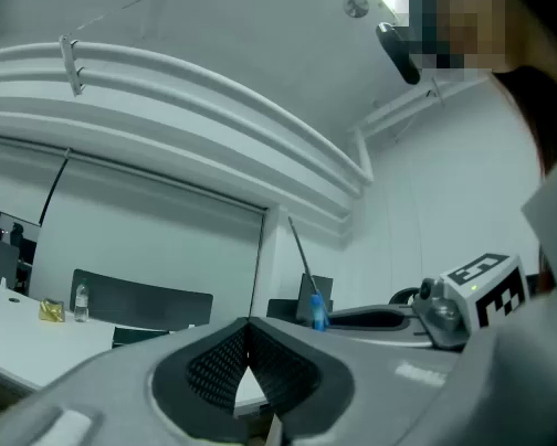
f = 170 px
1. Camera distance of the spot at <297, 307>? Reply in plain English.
I'd estimate 101.7 cm.
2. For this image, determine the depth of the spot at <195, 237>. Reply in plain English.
It's about 116.8 cm away.
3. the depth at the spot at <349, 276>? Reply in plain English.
About 181.5 cm.
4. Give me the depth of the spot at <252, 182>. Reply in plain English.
135.1 cm.
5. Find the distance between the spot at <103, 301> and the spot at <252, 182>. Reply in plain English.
It comes to 130.8 cm.
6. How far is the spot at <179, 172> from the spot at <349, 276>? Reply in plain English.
approx 197.6 cm
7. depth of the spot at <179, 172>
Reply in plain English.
About 109.0 cm from the camera.
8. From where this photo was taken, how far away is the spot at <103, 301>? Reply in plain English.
Close to 52.4 cm.
